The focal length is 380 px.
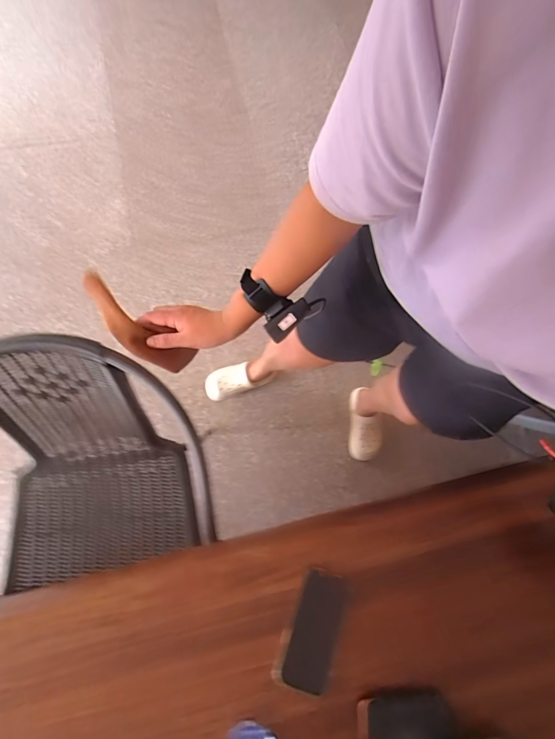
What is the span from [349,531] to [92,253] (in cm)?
141.3

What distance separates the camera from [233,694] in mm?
514

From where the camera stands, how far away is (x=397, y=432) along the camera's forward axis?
4.466ft

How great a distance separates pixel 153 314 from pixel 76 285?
1090 mm

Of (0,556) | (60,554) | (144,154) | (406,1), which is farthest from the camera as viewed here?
(144,154)

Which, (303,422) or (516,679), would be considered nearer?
(516,679)

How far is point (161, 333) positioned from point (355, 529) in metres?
0.421

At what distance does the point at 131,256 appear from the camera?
147.9 centimetres

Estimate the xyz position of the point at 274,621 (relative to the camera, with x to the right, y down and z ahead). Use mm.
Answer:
(-4, 362, 541)

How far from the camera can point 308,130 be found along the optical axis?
177.2 cm

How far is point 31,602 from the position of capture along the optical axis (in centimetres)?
54.1

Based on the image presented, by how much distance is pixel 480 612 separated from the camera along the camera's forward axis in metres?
0.584

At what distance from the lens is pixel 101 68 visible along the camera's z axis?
69.77 inches

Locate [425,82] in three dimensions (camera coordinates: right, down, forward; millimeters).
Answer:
(81, -156, 205)

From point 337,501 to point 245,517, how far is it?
32.1cm

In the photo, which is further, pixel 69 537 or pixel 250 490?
pixel 250 490

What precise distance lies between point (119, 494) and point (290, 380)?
702 millimetres

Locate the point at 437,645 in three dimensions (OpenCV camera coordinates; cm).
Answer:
(23.7, 41.0, 55.9)

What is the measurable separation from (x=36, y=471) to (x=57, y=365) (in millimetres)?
360

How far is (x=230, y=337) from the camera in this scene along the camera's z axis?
1.781ft

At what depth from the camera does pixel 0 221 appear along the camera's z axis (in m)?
1.502

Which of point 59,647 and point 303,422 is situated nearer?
point 59,647

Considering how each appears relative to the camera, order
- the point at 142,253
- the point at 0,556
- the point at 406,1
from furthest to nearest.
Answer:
the point at 142,253
the point at 0,556
the point at 406,1
